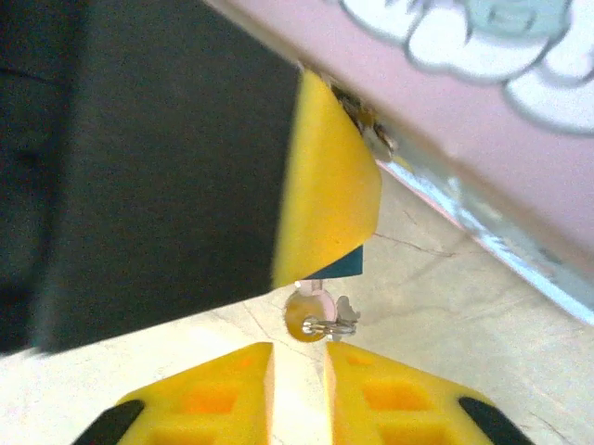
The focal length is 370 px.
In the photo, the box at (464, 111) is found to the right of the gripper.
